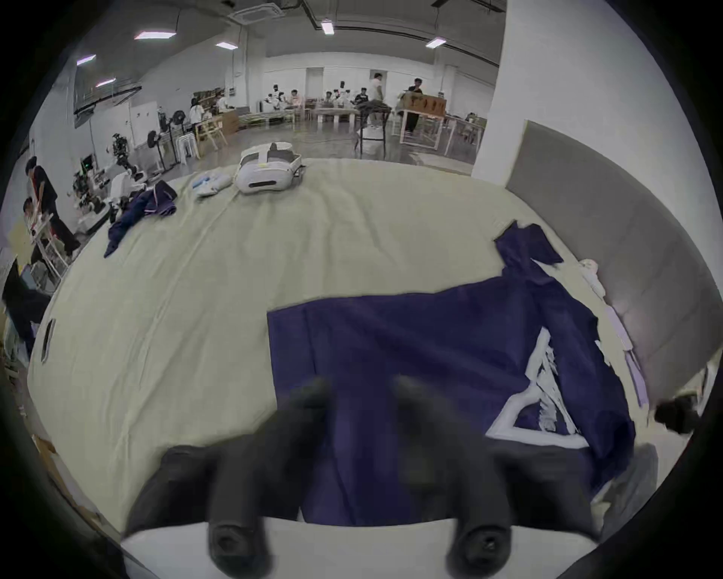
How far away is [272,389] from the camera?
8.00 inches

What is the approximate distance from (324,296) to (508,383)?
0.264m

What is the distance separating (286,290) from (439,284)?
0.233 metres

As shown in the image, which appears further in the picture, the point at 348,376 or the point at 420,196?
the point at 420,196

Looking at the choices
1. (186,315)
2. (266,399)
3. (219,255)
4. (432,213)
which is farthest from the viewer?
(432,213)

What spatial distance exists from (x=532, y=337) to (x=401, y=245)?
27.2 cm

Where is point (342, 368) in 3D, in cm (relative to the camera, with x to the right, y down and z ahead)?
(-2.0, 8.1, 21.2)

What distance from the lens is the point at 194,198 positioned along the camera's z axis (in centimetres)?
48.8

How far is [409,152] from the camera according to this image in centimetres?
287.7

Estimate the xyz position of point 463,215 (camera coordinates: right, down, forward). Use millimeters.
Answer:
(269, -198, 504)

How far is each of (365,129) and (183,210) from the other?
266.8 centimetres

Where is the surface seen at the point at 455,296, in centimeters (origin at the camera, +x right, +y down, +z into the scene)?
(13.5, 0.8, 29.2)

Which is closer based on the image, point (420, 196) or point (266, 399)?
point (266, 399)

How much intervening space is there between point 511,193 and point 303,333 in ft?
3.463

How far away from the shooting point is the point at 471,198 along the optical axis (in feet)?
1.983

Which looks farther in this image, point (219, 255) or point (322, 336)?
point (219, 255)

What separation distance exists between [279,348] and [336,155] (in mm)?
2851

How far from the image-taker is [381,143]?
2.392 meters

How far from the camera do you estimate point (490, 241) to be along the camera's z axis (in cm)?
43.6

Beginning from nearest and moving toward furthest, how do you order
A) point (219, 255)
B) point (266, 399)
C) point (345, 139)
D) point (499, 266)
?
point (266, 399) < point (219, 255) < point (499, 266) < point (345, 139)

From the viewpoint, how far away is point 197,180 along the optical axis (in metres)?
0.594

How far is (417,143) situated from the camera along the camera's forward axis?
350.2 cm

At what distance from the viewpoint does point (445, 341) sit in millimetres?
241
